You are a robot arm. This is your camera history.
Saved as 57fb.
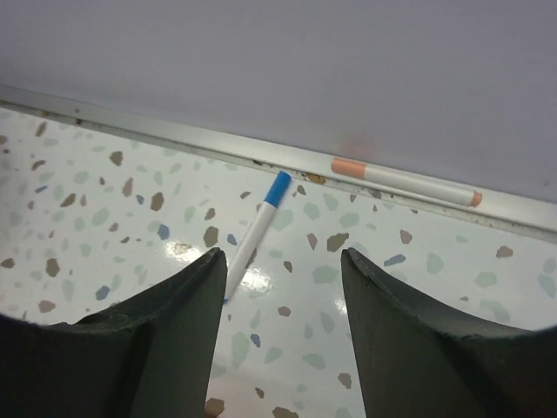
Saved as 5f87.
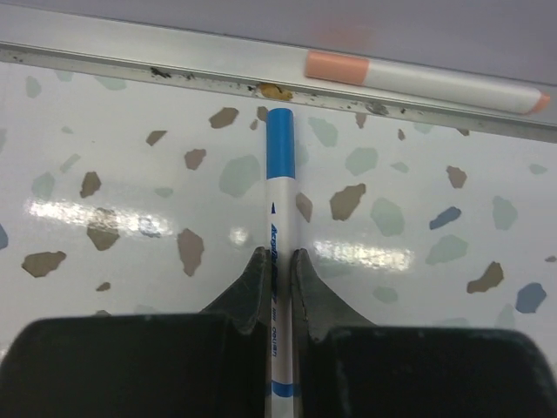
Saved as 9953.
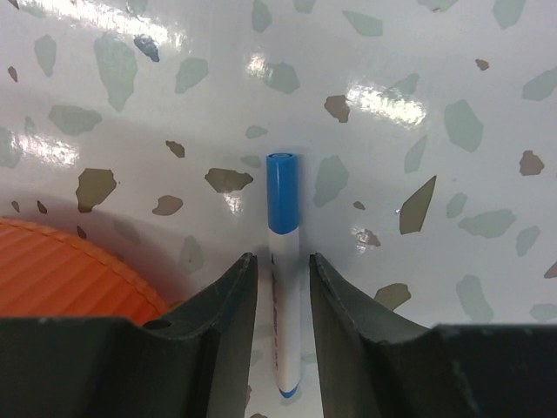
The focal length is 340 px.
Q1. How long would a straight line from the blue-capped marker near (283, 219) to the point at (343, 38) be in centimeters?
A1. 6.9

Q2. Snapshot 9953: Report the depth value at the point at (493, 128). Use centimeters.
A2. 12.8

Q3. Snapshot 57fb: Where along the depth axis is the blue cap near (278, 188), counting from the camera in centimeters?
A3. 29.6

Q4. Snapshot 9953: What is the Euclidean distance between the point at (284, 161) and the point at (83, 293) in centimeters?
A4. 8.3

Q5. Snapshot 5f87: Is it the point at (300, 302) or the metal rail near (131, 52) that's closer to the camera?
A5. point at (300, 302)

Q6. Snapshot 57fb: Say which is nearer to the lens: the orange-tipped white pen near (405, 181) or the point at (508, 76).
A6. point at (508, 76)

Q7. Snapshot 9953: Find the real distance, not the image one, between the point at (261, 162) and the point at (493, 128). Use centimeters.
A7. 9.0

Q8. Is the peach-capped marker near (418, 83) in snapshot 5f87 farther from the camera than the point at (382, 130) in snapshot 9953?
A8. Yes.

